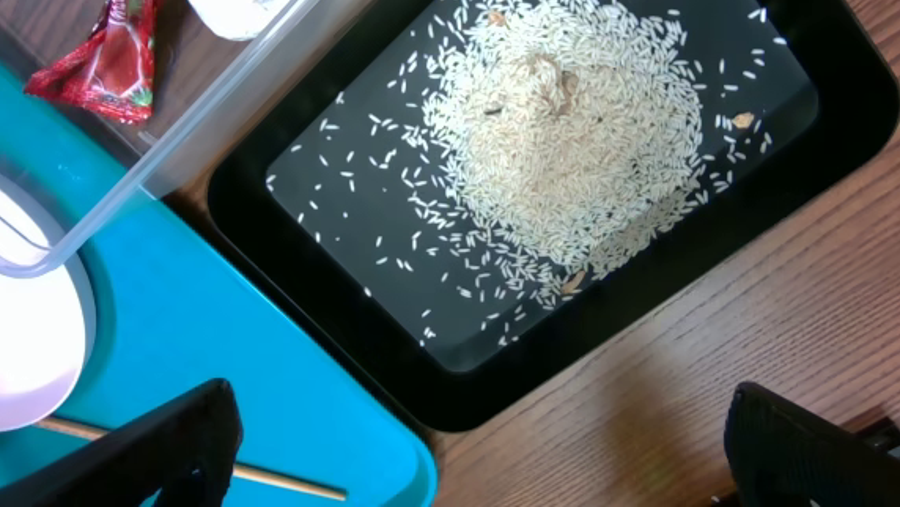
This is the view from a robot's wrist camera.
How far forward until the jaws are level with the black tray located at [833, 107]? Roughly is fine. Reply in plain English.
In the pointing direction, the distance still to close between the jaws and the black tray located at [833, 107] is 17 cm.
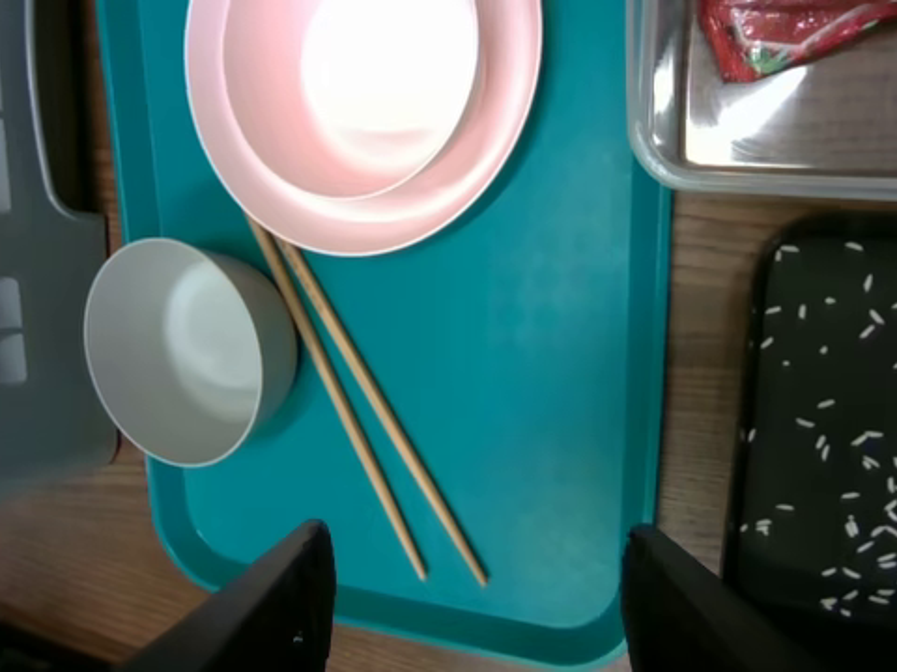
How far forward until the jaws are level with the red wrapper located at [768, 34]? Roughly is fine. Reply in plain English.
In the pointing direction, the distance still to close between the jaws and the red wrapper located at [768, 34] is 19 cm.
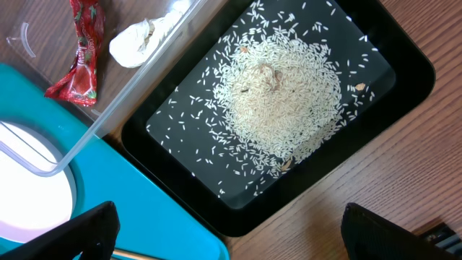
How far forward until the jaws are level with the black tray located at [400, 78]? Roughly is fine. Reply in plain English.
In the pointing direction, the distance still to close between the jaws and the black tray located at [400, 78] is 17 cm.
